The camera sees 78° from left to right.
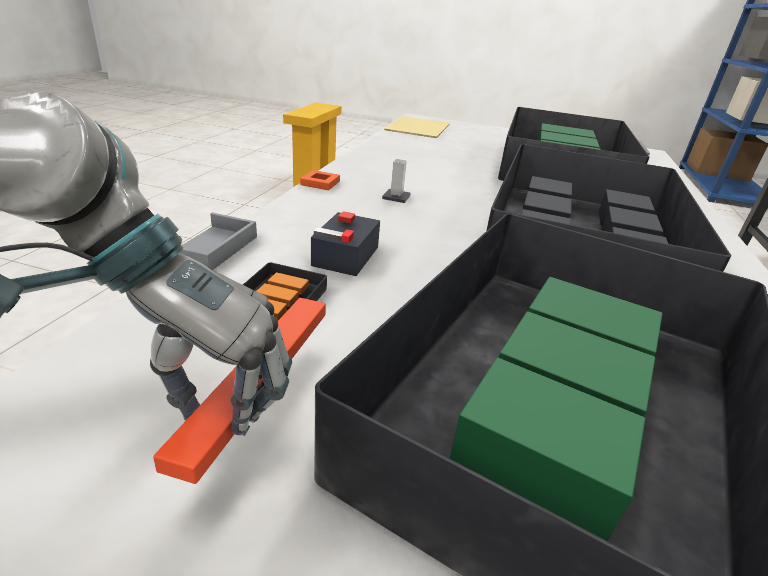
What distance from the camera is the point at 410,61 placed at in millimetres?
5483

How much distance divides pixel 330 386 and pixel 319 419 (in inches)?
1.24

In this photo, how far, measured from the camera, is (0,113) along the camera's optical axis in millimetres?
284

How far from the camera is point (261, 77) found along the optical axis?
20.003 ft

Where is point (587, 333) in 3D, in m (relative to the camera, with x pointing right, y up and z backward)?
(0.259, -0.058, -0.601)

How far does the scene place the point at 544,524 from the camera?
1.093 ft

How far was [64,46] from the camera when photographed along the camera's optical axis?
6759mm

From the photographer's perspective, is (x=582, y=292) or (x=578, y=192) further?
(x=578, y=192)

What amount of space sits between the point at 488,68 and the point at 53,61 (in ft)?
19.791

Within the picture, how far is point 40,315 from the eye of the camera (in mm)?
2038

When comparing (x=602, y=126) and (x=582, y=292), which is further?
(x=602, y=126)

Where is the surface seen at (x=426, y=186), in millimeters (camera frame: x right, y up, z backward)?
(117, 280, -1302)

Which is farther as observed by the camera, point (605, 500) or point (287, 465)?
point (287, 465)

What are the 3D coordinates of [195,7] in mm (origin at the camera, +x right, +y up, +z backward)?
(-2362, 3515, -5916)

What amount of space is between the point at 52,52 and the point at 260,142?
14.346 ft

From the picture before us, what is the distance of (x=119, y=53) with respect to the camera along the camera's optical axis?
652.7 cm

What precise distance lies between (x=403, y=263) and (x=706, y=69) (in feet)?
17.739

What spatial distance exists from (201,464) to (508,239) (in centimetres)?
63.9

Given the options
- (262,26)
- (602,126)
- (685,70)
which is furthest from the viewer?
(262,26)

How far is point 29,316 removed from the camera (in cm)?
202.6

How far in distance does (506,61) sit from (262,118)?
111.64 inches

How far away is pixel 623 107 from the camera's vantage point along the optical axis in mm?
5080

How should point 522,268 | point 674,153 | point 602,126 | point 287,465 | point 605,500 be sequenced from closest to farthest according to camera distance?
point 605,500 < point 287,465 < point 522,268 < point 602,126 < point 674,153
